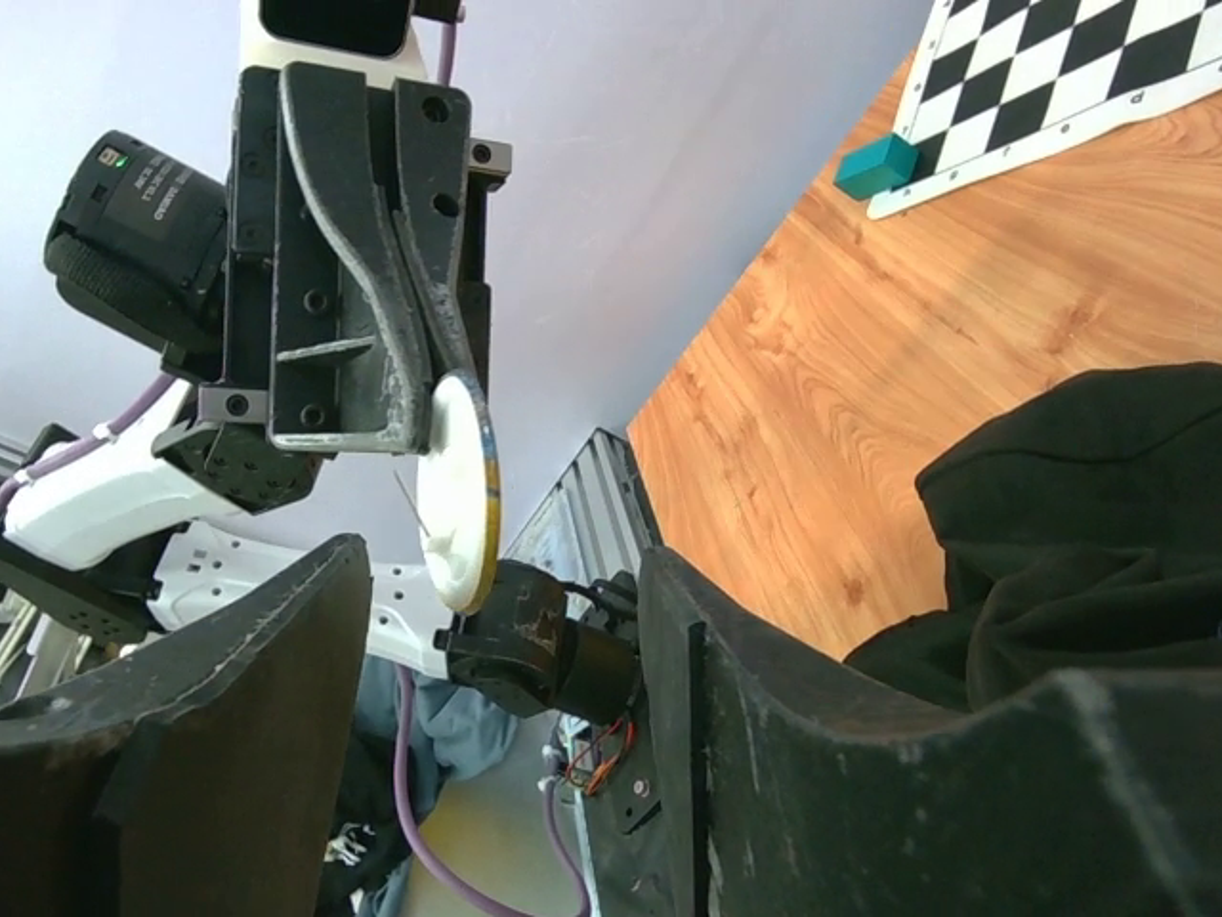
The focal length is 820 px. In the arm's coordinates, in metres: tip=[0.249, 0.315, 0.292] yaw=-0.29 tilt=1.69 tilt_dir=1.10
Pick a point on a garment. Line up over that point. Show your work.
Garment: pixel (1140, 505)
Going straight down, the gripper lands at: (501, 552)
Gap right in the image ≈ 0.052 m
Gap up in the image ≈ 0.103 m
Image right, in the arm's axes = (cos(yaw), sin(yaw)) = (cos(-0.29), sin(-0.29)) = (0.958, -0.286)
Image up, in the arm's axes = (-sin(yaw), cos(yaw)) = (0.286, 0.958)
Move = gap right * image right + gap up * image up = 0.052 * (0.958, -0.286) + 0.103 * (0.286, 0.958) = (0.079, 0.084) m
New position = tip + move = (0.249, 0.315) + (0.079, 0.084) = (0.328, 0.399) m
Distance to move = sqrt(0.079^2 + 0.084^2) = 0.115 m
Lined up before the move (within 0.02 m)? 0.115 >= 0.02, so no
